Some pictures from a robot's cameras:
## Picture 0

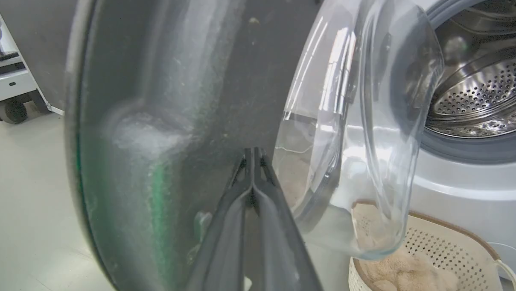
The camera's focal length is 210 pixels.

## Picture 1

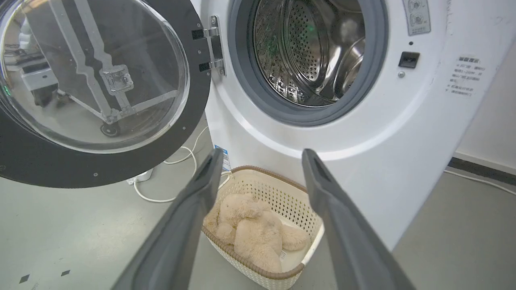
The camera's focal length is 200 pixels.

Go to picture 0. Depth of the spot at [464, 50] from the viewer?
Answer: Approx. 0.585 metres
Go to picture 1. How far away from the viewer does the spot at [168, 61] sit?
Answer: Approx. 0.436 metres
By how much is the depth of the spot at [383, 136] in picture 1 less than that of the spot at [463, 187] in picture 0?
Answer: 0.106 metres
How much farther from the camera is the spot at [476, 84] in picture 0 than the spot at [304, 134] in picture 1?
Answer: 0.129 metres
